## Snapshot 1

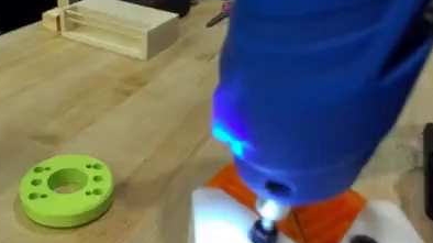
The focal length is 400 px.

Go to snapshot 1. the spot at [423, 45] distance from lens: 11 centimetres
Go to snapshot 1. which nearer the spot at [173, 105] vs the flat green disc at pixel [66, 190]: the flat green disc at pixel [66, 190]
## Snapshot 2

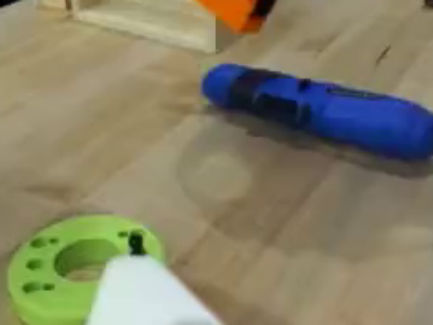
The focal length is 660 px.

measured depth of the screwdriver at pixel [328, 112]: 51 centimetres
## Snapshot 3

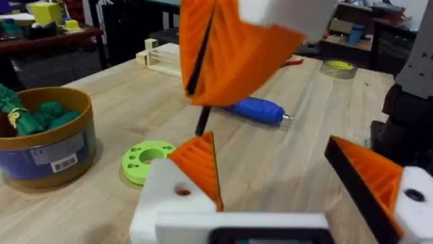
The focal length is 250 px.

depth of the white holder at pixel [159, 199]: 15 centimetres
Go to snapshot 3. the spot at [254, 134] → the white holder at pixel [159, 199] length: 36 centimetres
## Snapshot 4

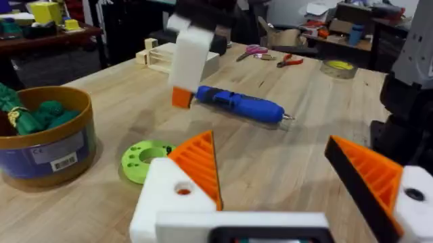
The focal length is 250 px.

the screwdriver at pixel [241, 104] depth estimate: 52 centimetres
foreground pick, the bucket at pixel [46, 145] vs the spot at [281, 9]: the bucket at pixel [46, 145]
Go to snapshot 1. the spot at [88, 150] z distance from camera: 45 centimetres
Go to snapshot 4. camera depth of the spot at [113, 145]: 43 centimetres
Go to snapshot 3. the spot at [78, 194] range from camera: 34 centimetres
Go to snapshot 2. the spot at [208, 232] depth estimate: 44 centimetres
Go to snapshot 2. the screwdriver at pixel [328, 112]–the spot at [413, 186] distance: 9 centimetres
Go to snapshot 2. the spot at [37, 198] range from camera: 48 centimetres
